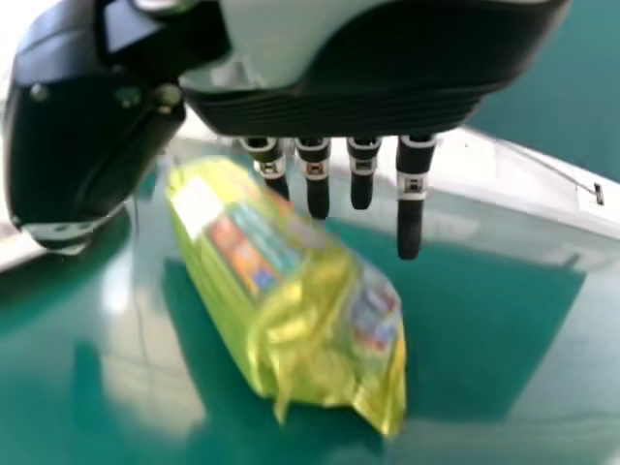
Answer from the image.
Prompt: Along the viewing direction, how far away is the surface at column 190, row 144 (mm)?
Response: About 479 mm.

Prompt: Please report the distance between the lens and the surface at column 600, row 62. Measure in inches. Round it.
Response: About 21 in.

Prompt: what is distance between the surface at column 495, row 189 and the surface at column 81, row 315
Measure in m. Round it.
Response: About 0.56 m.

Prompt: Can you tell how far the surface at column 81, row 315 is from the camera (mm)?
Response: About 128 mm.

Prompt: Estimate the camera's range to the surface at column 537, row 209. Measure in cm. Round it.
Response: About 55 cm.

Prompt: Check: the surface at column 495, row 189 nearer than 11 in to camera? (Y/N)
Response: N.

